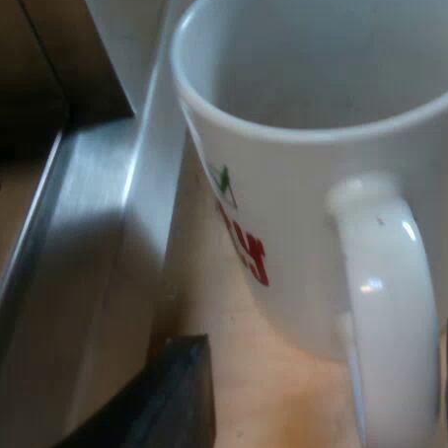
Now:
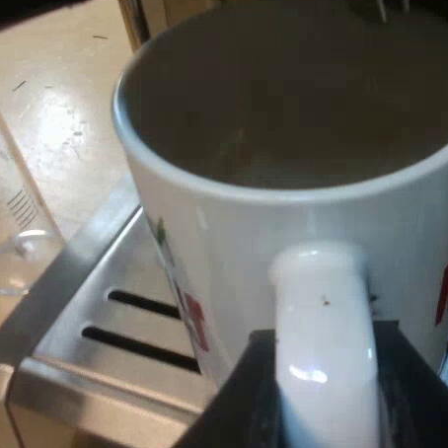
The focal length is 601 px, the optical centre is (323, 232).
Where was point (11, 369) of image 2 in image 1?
out of view
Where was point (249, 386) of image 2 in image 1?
on the gripper
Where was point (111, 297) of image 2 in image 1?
out of view
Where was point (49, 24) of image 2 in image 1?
out of view
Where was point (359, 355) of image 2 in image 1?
moved
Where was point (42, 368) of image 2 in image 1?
out of view
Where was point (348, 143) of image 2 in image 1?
out of view
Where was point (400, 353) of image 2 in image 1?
on the gripper
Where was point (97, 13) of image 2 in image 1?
out of view
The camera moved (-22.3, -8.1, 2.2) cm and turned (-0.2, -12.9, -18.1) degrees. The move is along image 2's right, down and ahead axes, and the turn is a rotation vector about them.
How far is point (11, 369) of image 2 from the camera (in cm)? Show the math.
In image 1: out of view, so can't triangulate
Depth ≈ 19.6 cm
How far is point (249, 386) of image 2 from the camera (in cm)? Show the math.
In image 1: it moves with the camera, so can't triangulate
Depth ≈ 8.5 cm
